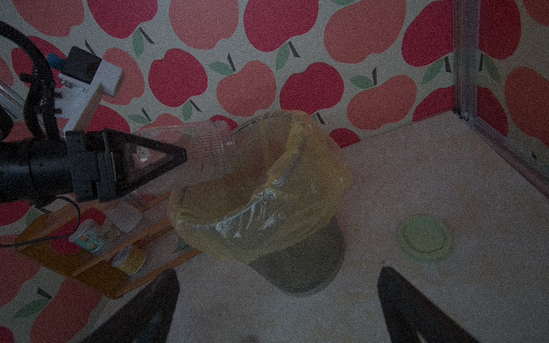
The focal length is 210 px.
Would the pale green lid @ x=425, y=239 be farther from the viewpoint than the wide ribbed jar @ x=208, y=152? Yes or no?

Yes.

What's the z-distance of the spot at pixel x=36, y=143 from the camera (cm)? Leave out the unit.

19.2

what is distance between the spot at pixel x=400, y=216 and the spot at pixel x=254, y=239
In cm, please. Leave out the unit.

33.2

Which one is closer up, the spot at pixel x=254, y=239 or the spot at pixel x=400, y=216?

spot at pixel x=254, y=239

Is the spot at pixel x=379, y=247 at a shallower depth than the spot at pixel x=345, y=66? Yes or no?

Yes.

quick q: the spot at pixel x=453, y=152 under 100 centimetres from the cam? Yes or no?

Yes.

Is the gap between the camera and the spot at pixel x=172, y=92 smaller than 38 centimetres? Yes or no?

No.

